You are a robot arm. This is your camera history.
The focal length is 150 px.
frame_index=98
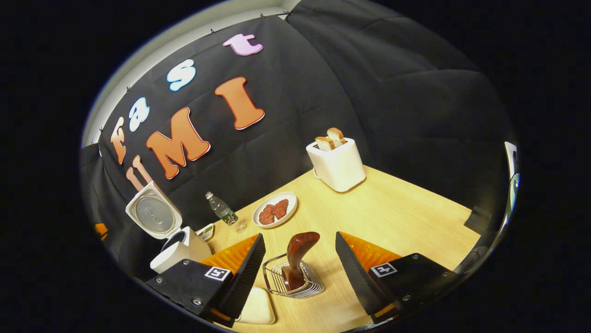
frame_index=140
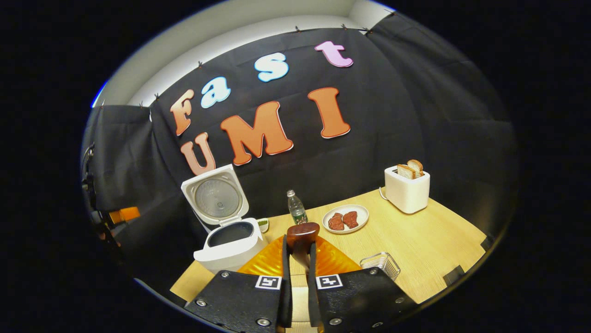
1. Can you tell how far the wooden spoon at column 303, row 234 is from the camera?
10.9 cm
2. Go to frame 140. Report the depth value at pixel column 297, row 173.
78.8 cm
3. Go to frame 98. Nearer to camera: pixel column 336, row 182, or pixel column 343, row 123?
Pixel column 336, row 182
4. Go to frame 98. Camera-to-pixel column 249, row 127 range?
65.3 cm
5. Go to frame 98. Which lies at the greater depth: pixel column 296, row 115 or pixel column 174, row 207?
Pixel column 296, row 115
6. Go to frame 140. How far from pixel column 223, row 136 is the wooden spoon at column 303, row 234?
81.9 cm
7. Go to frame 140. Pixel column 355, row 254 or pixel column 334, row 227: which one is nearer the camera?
Pixel column 355, row 254
